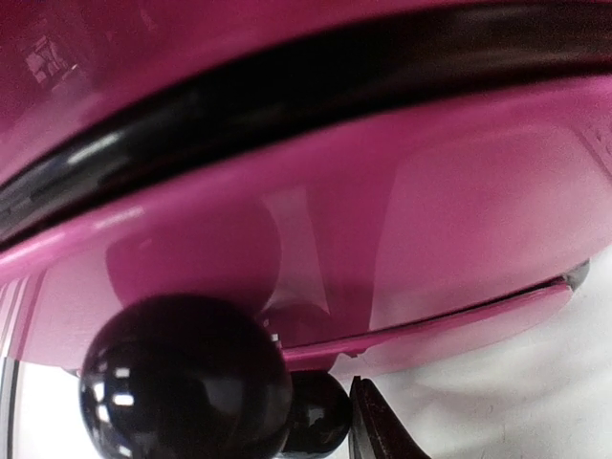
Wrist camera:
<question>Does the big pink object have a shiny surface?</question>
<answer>Yes, its glossy surface shows reflections.</answer>
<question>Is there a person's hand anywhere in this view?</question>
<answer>No, none visible.</answer>
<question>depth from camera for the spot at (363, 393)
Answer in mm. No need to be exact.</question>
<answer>81</answer>
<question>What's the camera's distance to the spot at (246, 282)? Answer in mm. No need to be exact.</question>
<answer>58</answer>
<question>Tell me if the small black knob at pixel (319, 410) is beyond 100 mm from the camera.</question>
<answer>No.</answer>
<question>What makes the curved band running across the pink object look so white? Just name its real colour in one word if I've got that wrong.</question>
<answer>Black</answer>
